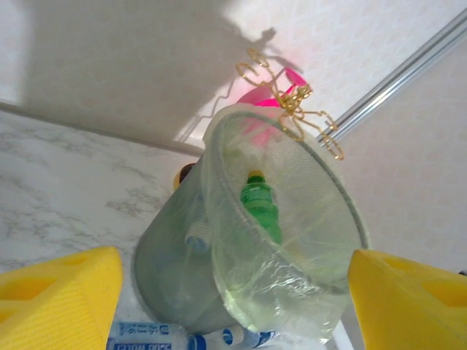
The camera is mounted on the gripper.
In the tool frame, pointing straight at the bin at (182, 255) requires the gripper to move down.
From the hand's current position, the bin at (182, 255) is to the left.
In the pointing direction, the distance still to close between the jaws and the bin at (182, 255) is 18.9 cm.
